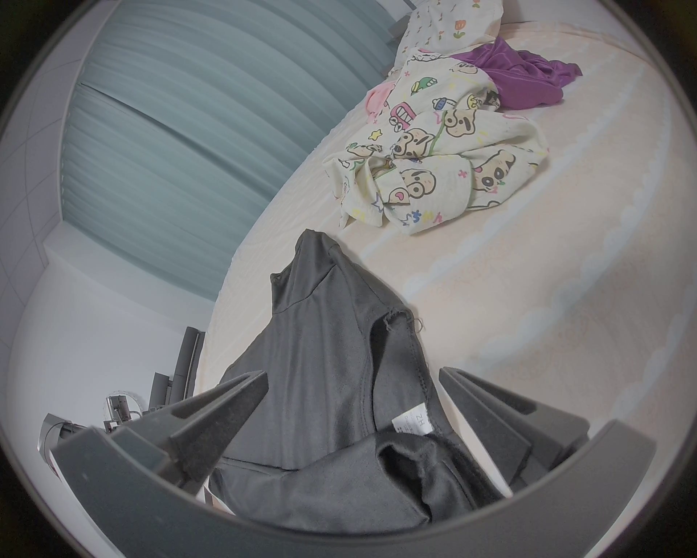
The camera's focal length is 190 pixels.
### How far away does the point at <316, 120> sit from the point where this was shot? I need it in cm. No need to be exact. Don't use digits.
one hundred four centimetres

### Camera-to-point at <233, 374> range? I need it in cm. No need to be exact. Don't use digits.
thirty-six centimetres

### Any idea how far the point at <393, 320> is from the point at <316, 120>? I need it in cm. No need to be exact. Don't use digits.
one hundred forty-six centimetres

